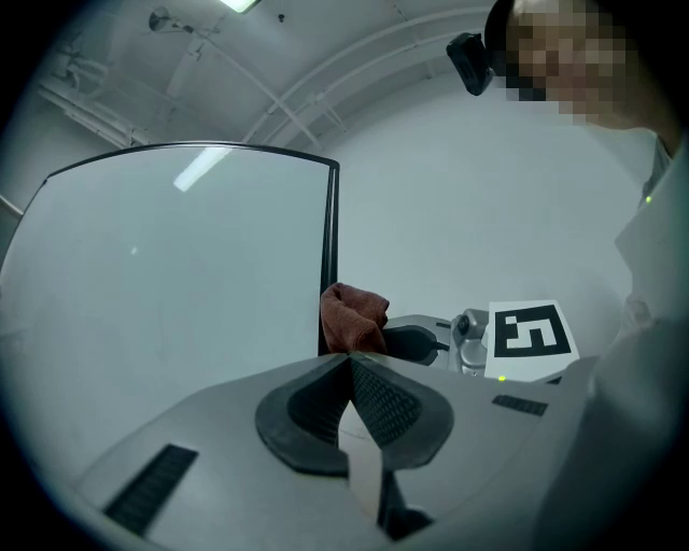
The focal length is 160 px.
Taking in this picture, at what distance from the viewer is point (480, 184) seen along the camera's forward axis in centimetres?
45.9

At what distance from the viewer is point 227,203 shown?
0.573 ft

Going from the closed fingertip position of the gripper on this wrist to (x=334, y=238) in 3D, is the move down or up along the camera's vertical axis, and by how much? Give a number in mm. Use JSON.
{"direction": "up", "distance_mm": 99}

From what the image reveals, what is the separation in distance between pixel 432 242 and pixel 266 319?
21.26 inches

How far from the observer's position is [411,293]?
498 millimetres

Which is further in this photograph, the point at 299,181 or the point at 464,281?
the point at 464,281

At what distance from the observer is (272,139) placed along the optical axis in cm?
142.2

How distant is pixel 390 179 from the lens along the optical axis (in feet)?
2.352

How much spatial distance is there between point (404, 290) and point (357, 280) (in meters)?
0.189

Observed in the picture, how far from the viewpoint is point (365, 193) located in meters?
0.780

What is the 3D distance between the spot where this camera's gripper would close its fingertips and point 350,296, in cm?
5.4

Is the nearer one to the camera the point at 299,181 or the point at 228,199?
the point at 228,199

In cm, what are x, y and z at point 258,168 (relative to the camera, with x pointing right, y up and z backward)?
(-13.7, 16.5, -20.9)

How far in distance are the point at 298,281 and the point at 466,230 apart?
21.57 inches

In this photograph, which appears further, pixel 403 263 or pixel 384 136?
pixel 384 136

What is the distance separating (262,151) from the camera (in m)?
0.223

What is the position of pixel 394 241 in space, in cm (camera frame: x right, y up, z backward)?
(18.3, 12.3, -59.6)

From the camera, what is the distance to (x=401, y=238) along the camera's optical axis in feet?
1.918

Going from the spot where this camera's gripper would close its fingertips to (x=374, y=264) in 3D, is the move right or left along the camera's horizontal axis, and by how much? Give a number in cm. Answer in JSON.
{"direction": "right", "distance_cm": 9.8}

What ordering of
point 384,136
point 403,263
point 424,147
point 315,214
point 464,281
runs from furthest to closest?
point 384,136 → point 424,147 → point 403,263 → point 464,281 → point 315,214

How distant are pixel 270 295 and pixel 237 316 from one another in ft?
0.141

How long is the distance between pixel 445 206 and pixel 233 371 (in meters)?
0.711

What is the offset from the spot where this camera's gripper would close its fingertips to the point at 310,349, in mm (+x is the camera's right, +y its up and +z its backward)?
(-44, -22, -41)

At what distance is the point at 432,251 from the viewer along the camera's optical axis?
0.502 m

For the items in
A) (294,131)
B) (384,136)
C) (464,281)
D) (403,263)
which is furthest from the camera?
(294,131)

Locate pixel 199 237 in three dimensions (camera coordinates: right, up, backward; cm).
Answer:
(-17.5, 4.4, -15.2)

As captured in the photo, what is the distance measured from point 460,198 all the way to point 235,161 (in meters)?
0.672
